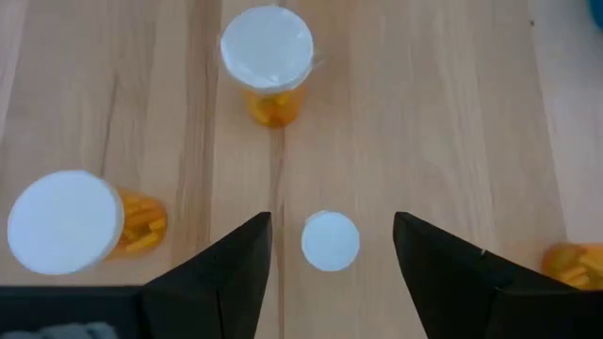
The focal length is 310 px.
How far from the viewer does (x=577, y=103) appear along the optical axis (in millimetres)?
218

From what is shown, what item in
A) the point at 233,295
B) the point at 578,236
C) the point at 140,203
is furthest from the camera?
the point at 578,236

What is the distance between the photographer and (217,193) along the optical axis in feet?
0.650

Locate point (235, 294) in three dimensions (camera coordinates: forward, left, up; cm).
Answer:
(6.6, 1.5, -2.7)

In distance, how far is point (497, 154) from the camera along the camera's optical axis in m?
0.209

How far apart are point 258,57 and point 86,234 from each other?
10.9 cm

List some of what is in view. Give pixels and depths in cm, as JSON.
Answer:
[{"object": "slim bottle", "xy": [331, 241], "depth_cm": 13.5}]

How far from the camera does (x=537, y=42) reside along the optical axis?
22.7 centimetres

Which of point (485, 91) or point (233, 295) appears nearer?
point (233, 295)

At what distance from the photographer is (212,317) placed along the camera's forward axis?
0.055 meters

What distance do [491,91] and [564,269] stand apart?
0.407 ft

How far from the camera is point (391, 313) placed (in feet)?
0.613

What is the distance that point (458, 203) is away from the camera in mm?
201

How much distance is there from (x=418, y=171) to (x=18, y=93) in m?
0.279

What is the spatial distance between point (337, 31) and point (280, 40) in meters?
0.093

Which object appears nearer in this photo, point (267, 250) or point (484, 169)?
point (267, 250)

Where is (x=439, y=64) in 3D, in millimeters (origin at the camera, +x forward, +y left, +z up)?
(221, -99, 78)

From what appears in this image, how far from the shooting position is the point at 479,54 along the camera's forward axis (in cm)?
22.4
